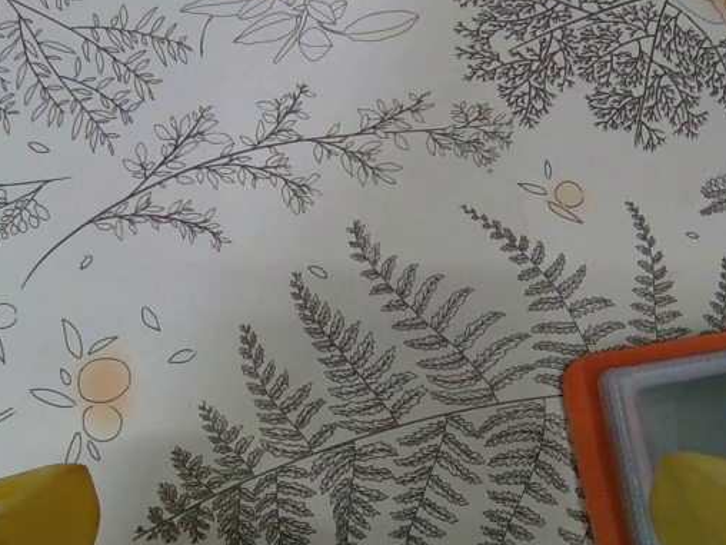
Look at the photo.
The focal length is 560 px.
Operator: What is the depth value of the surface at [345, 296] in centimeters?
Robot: Approximately 13.9 cm.
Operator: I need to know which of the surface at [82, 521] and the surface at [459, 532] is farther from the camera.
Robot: The surface at [459, 532].
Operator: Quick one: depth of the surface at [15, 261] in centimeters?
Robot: Approximately 13.9 cm.
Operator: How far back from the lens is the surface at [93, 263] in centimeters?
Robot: Approximately 13.9 cm.
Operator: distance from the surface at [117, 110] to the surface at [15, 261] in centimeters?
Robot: Approximately 4.7 cm.
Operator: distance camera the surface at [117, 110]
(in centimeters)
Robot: Approximately 14.7 cm.
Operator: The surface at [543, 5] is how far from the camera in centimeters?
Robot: Approximately 15.5 cm.
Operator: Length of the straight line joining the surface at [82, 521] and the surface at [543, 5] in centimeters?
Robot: Approximately 16.4 cm.
